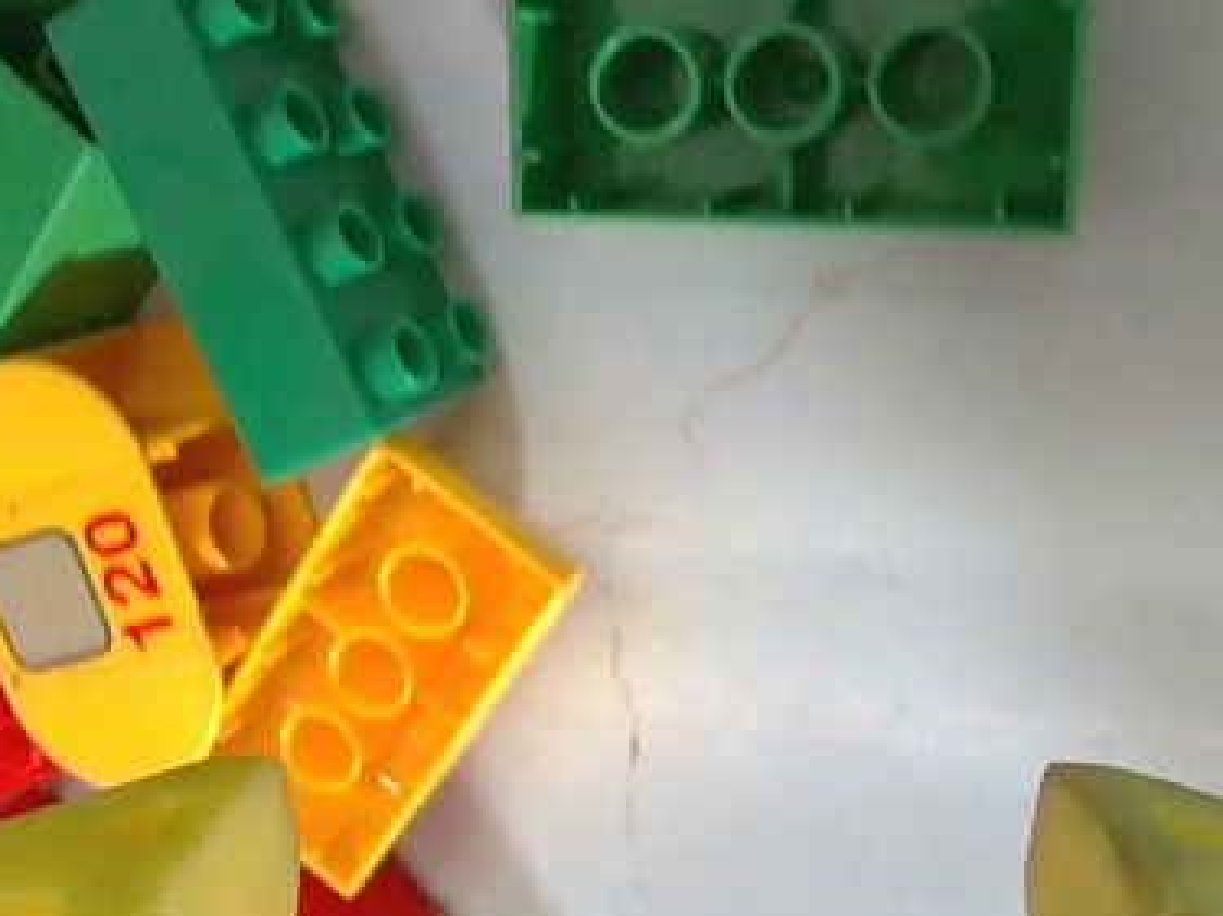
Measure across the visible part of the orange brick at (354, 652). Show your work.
Physical span ≈ 3.3 cm
Endpoints: (278, 595), (472, 739)
Apparent span = √((472 - 278)² + (739 - 595)²) = 242 px
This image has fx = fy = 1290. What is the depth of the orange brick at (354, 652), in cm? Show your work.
Distance = focal length · physical span / apparent span = 1290 · 3.3 / 242 = 17.6 cm
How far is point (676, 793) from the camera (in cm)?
18.9
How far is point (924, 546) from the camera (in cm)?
16.9
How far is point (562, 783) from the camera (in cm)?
19.5
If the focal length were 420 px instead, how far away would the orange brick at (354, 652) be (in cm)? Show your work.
Distance = focal length · physical span / apparent span = 420 · 3.3 / 242 = 5.7 cm
